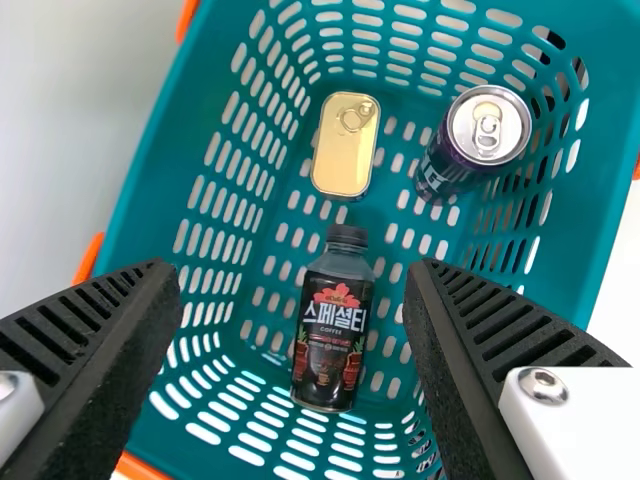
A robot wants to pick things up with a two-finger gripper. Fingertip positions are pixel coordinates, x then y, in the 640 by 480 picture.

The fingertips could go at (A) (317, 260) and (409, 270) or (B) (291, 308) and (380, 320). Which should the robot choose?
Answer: B

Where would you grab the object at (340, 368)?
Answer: [[291, 305], [381, 320]]

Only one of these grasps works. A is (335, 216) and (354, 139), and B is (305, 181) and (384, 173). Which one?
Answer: B

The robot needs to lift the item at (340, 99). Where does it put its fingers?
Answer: [[311, 146], [384, 152]]

